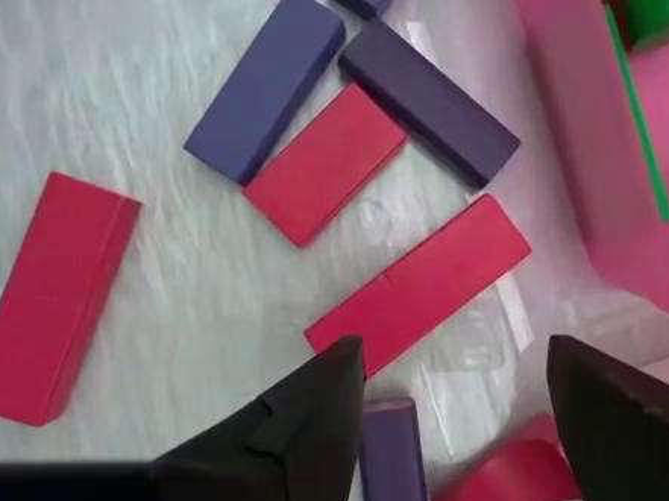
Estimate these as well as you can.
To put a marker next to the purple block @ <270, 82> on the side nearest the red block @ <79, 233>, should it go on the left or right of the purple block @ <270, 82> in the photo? Left.
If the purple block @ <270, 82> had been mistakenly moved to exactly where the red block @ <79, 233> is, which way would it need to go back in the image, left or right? Right.
